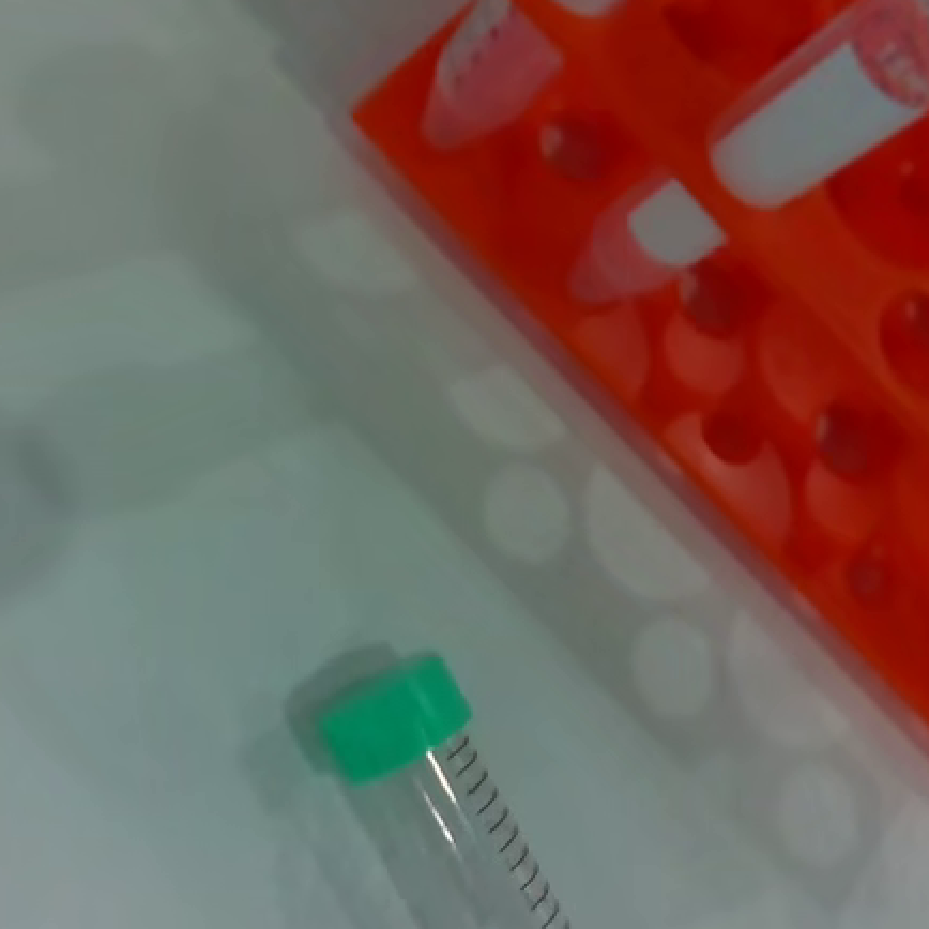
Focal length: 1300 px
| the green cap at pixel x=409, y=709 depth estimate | 18.2cm |
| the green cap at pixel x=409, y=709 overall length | 2.1cm |
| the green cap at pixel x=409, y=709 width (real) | 1.3cm |
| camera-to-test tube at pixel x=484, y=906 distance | 19.1cm |
